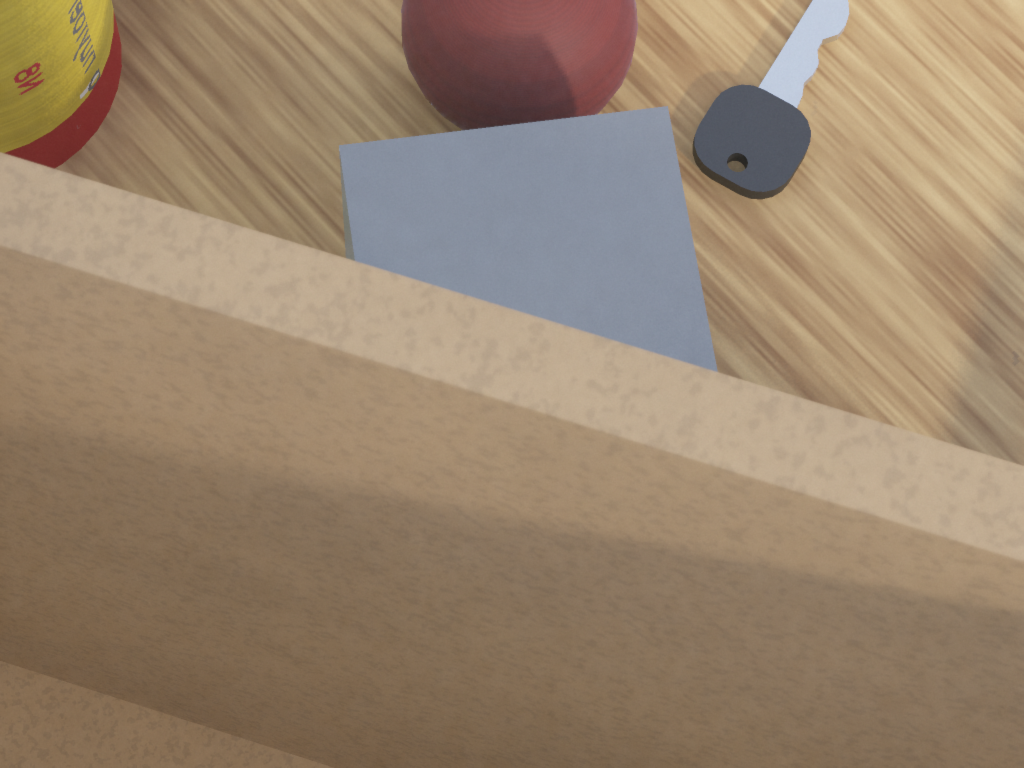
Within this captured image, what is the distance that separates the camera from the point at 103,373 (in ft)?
0.842

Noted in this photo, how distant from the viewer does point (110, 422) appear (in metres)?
0.273

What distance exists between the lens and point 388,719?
0.378m

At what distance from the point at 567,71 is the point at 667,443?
226 millimetres

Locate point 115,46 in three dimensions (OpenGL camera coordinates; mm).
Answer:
(-75, 64, -469)

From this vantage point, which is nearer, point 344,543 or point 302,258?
point 302,258

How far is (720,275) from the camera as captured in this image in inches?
18.46

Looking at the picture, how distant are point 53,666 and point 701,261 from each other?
0.468 ft

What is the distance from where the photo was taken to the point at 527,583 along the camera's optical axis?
281 mm

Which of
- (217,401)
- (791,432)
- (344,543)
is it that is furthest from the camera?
(344,543)

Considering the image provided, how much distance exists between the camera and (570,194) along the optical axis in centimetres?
41.2

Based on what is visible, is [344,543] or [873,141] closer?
[344,543]

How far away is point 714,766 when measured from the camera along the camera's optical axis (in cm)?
33.9

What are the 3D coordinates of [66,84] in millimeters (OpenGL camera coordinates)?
(-81, 54, -448)

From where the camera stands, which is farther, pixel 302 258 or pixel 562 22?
pixel 562 22

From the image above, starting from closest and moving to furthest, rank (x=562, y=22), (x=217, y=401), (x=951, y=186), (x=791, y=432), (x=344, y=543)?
(x=791, y=432) < (x=217, y=401) < (x=344, y=543) < (x=562, y=22) < (x=951, y=186)

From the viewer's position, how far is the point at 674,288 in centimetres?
40.7

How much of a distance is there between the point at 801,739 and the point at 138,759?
0.160m

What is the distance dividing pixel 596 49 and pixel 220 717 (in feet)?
0.445

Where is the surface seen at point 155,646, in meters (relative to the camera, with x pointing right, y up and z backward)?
(-0.055, -0.040, -0.381)

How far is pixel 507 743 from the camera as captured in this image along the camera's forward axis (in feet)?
1.204

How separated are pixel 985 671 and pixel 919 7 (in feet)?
0.840

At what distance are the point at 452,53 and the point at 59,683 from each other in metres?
0.132
